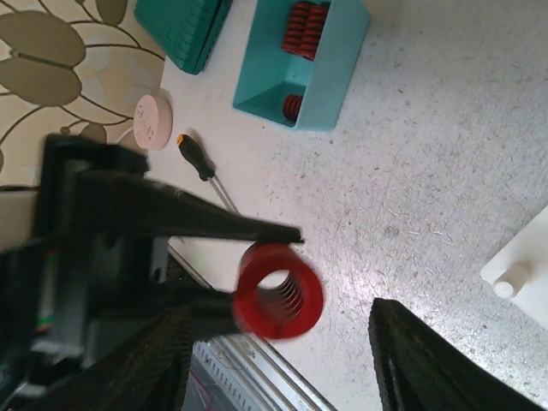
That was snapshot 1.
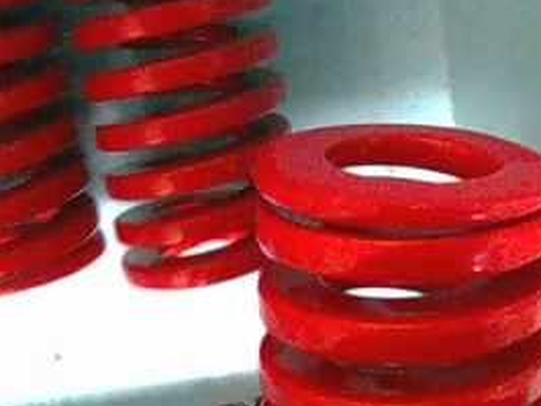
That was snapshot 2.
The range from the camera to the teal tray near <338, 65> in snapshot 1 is 335 mm.
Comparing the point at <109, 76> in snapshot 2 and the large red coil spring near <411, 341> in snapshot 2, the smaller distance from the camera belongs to the large red coil spring near <411, 341> in snapshot 2.
